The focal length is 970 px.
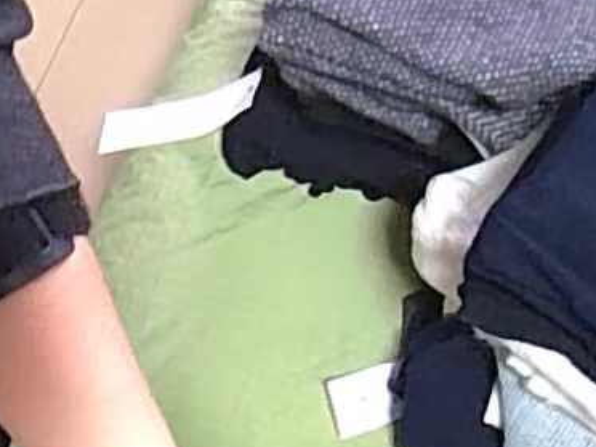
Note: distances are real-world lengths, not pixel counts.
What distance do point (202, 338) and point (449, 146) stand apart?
0.834ft

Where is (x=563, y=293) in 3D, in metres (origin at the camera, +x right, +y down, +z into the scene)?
(0.154, 0.040, 0.567)

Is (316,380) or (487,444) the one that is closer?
(487,444)

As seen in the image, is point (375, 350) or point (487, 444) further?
point (375, 350)

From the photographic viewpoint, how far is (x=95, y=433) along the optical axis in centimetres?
32.4

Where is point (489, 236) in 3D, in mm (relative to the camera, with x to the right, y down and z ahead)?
(112, 7, 571)

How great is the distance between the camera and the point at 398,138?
30.11 inches

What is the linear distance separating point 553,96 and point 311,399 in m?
0.31

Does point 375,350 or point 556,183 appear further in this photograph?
point 375,350

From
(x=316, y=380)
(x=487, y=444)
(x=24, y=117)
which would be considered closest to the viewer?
(x=24, y=117)

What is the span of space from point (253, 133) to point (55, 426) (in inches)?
19.83

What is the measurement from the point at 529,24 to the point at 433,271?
0.616 feet

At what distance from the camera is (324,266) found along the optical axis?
831mm

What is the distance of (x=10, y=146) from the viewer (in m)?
0.32

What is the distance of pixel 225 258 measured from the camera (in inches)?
32.25

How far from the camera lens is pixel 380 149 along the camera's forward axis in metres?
0.79

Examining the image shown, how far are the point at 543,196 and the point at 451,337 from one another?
203 millimetres

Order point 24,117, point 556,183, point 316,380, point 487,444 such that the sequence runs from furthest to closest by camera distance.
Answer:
point 316,380 → point 487,444 → point 556,183 → point 24,117

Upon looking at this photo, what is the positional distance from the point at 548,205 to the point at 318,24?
22.0 centimetres

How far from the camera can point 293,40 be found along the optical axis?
2.269ft

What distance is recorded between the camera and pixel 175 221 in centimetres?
83.0

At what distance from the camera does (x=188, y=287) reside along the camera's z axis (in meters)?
0.81

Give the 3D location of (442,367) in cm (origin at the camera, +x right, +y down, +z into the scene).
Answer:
(10.9, 10.7, 73.9)
